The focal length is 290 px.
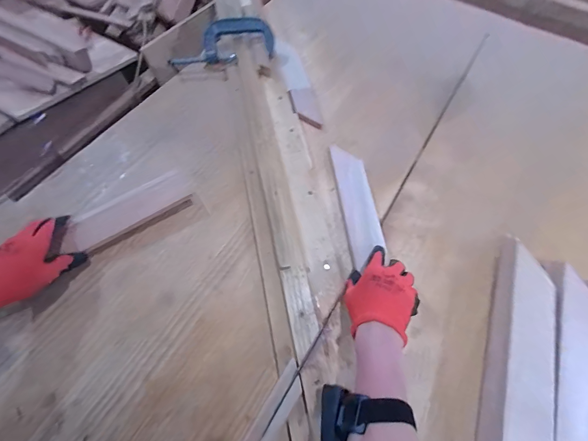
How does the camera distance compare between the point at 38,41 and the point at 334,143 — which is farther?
the point at 38,41

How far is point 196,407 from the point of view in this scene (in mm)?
425

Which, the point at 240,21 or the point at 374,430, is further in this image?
the point at 240,21

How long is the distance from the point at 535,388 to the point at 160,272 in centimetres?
58.7

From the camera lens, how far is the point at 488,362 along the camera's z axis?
440 mm

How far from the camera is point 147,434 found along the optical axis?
1.337 feet

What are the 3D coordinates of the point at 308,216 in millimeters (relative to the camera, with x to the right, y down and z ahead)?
(27, -8, 541)

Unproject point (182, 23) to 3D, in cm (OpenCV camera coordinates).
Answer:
(-38.8, -68.4, 101.3)

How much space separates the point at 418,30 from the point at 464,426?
137.6 centimetres

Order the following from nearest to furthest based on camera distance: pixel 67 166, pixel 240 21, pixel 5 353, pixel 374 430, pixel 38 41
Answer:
pixel 374 430 → pixel 5 353 → pixel 67 166 → pixel 240 21 → pixel 38 41

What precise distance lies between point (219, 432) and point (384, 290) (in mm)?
305

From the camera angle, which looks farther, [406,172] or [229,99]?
[229,99]

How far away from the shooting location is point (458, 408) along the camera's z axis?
426mm

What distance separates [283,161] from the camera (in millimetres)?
588

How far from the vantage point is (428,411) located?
0.424 m

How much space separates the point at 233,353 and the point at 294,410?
122 mm

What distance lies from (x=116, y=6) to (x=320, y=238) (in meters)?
1.262

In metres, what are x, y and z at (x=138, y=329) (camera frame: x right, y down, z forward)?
(-0.248, 0.175, 0.467)

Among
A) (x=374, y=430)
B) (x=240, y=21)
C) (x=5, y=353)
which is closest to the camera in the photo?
(x=374, y=430)

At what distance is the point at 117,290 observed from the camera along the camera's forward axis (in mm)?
493

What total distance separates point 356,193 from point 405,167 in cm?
13.2

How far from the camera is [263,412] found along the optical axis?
39.1 centimetres

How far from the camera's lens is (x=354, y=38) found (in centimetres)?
126.7
